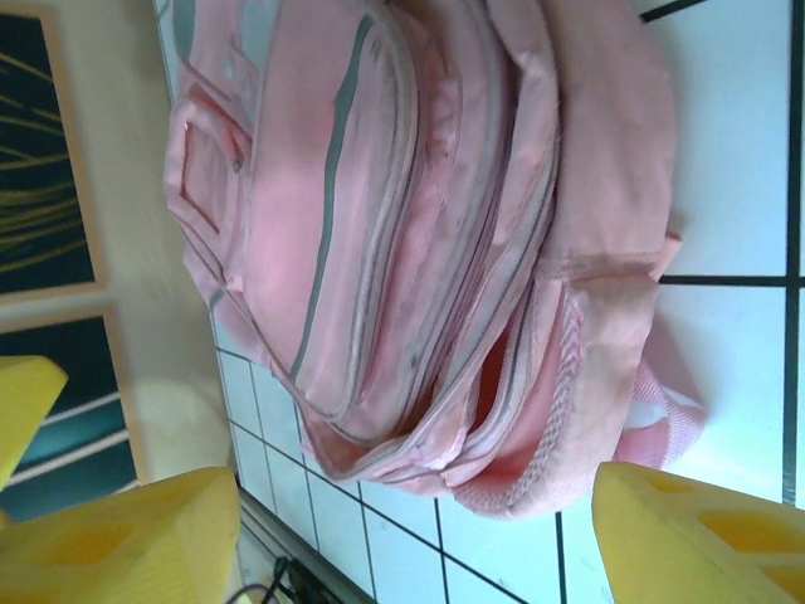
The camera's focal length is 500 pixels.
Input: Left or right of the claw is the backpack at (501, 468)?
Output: right
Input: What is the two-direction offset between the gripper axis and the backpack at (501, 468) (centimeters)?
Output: right by 4.0 and down by 8.4
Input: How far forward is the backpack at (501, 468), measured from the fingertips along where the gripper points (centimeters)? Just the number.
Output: 9.2
